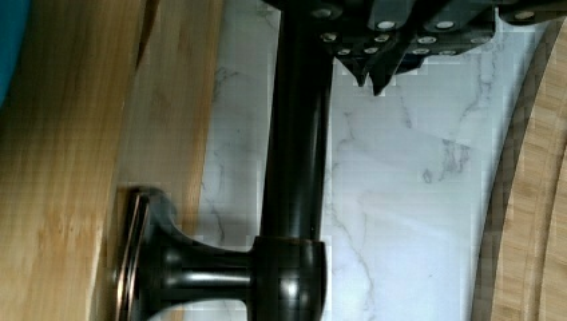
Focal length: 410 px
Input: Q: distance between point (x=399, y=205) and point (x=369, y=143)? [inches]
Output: around 1.5 in
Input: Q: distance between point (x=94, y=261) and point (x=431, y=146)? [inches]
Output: around 7.6 in
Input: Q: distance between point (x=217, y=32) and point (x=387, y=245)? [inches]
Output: around 5.7 in
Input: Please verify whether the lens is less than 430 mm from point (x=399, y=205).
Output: yes
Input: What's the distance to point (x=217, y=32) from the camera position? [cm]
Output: around 21.9 cm
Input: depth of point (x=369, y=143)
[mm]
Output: around 232 mm
